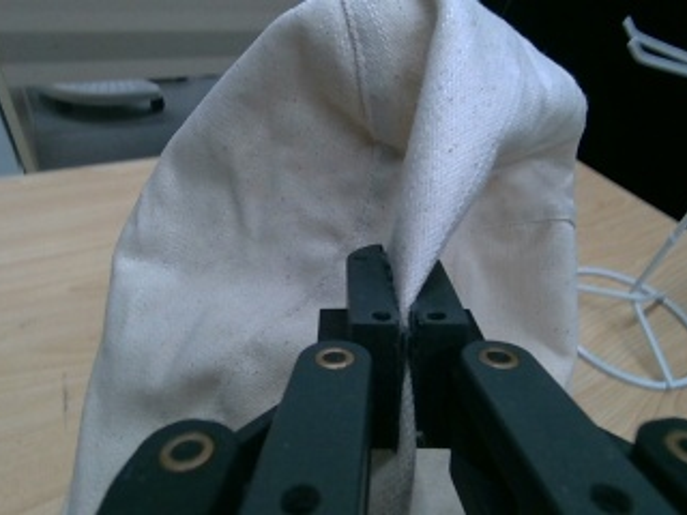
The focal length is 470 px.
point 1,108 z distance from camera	1.182 meters
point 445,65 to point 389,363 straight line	0.066 meters
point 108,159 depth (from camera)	1.541 meters
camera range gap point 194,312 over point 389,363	0.068 meters
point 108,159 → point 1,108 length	0.375 meters
